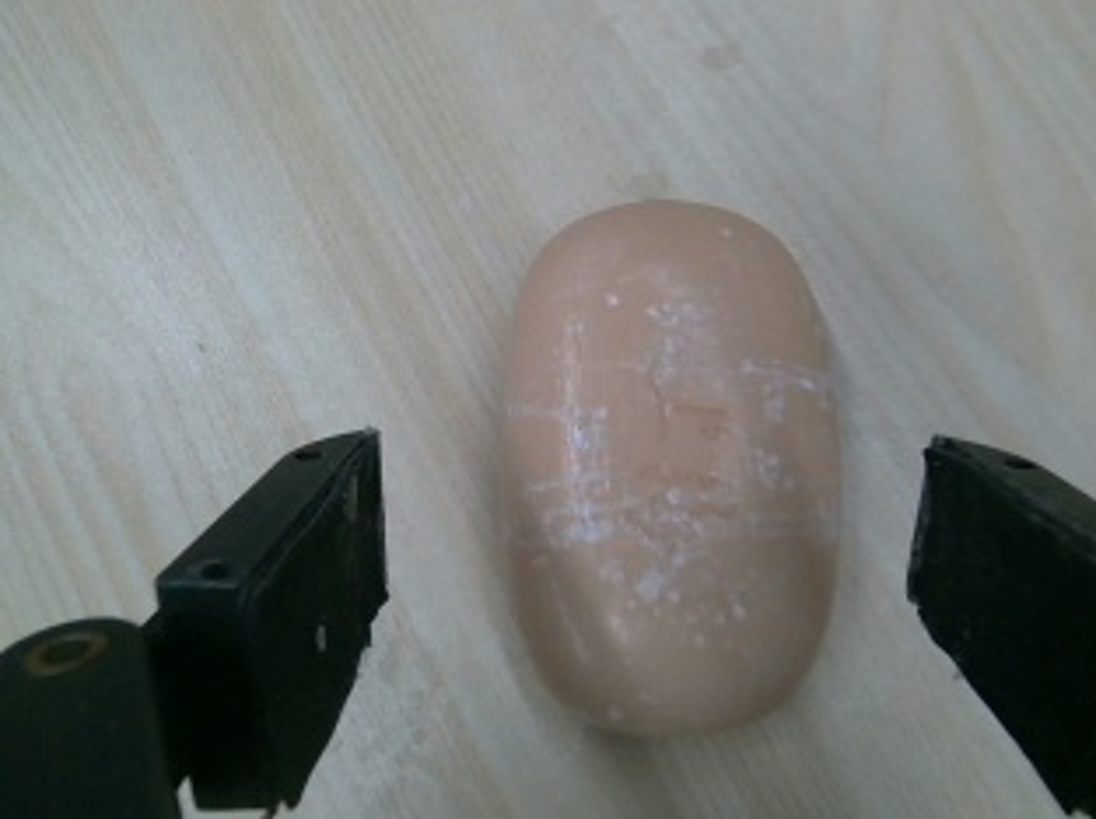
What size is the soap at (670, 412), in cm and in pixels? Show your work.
Real size ≈ 9.0 cm
Edges: (670, 204), (670, 733)
Apparent size = 733 - 204 = 529 px
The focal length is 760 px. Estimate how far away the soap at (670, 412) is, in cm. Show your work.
Depth = focal length × real size / apparent size = 760 × 9.0 / 529 = 12.9 cm
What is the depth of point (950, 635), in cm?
9.0
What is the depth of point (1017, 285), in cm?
15.2
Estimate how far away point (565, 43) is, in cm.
15.6
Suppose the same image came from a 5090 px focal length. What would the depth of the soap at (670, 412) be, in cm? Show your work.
Depth = focal length × real size / apparent size = 5090 × 9.0 / 529 = 86.6 cm
